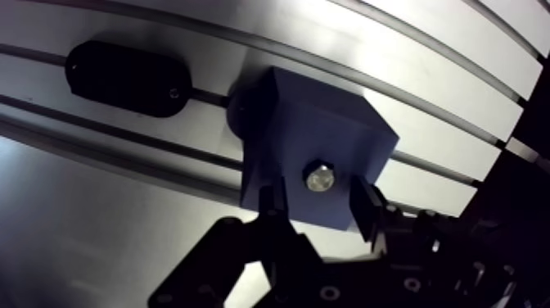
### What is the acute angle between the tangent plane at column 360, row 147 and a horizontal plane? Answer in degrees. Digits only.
1

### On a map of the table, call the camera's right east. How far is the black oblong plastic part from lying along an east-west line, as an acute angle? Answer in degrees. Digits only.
21

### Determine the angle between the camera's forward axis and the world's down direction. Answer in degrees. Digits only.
27

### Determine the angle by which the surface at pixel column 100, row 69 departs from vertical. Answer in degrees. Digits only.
79

